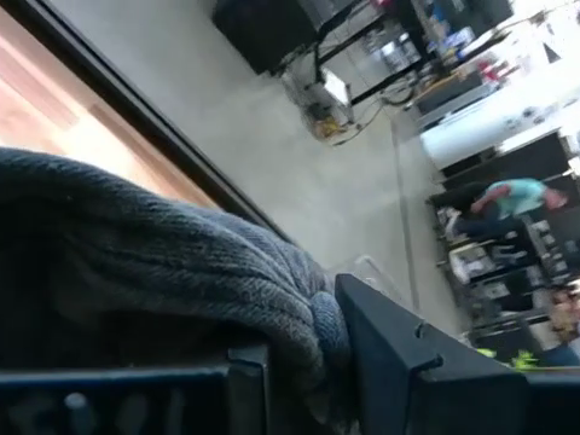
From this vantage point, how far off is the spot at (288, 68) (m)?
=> Roughly 3.12 m
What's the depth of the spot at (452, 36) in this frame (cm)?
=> Roughly 299 cm
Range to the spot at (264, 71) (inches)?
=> Roughly 105 in
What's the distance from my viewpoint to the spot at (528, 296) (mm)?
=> Roughly 3934 mm
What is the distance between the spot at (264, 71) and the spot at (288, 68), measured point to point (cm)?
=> Roughly 51 cm
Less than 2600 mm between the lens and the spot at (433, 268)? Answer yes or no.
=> No
